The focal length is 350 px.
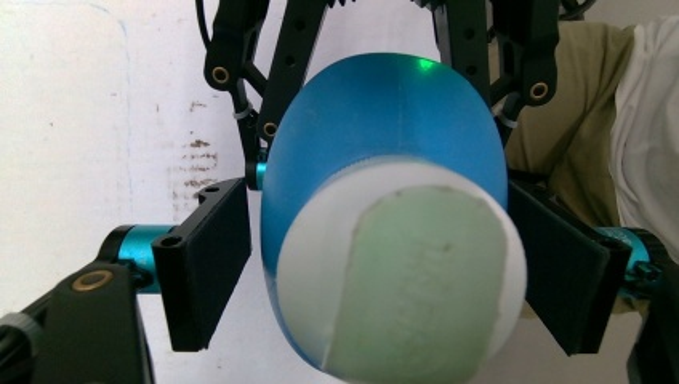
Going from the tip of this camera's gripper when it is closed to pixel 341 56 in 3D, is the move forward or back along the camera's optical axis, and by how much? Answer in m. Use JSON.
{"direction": "forward", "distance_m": 0.190}

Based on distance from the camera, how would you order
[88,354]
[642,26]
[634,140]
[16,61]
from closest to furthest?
[88,354], [16,61], [634,140], [642,26]

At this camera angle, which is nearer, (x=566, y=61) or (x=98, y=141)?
(x=98, y=141)

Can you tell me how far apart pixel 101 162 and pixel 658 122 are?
52.0cm

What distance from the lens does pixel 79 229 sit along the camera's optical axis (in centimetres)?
30.7

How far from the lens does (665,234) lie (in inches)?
13.18

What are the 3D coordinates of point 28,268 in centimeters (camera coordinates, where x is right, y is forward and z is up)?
(-27.9, 30.9, -6.8)

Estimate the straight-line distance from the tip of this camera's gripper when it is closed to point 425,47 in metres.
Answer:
0.24

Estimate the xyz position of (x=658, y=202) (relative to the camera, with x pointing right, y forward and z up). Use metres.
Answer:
(0.310, 0.335, -0.010)

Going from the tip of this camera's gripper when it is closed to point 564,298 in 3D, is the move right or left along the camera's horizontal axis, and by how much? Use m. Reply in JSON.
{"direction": "right", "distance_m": 0.038}

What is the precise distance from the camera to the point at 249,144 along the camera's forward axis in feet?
0.44

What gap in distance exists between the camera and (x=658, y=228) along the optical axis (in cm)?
33.9

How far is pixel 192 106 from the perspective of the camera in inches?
11.91

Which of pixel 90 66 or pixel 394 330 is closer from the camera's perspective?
pixel 394 330

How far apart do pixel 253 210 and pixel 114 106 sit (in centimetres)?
15.1

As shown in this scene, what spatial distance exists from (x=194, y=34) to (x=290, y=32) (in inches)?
9.31

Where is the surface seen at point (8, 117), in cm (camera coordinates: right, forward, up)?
(-28.7, 30.0, 6.5)

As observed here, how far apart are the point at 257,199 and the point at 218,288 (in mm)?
229

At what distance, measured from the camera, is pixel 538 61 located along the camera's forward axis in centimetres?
11.3

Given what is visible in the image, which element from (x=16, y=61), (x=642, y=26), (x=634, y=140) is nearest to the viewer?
(x=16, y=61)

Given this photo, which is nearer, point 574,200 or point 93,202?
point 93,202

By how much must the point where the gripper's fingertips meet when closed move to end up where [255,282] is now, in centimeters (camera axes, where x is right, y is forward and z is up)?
(-8.5, 19.9, -7.4)

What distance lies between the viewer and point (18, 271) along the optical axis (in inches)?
12.15

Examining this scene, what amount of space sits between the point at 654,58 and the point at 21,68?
1.969 feet

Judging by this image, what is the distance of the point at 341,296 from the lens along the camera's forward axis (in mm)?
68

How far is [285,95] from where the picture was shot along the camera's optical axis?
0.381 feet

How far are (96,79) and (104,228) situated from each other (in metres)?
0.13
